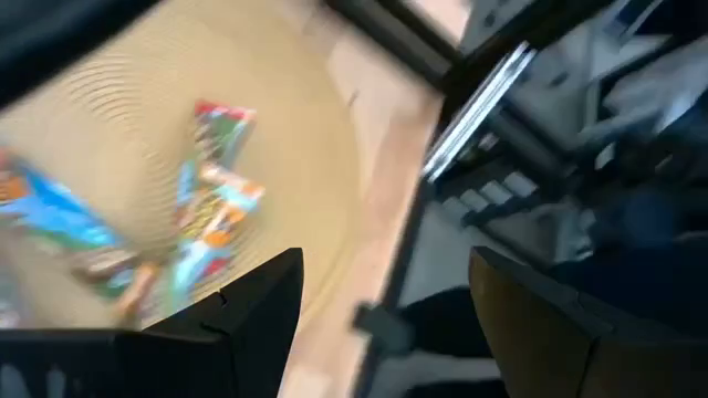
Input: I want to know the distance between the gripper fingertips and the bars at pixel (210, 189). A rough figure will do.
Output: The gap is 7 inches.
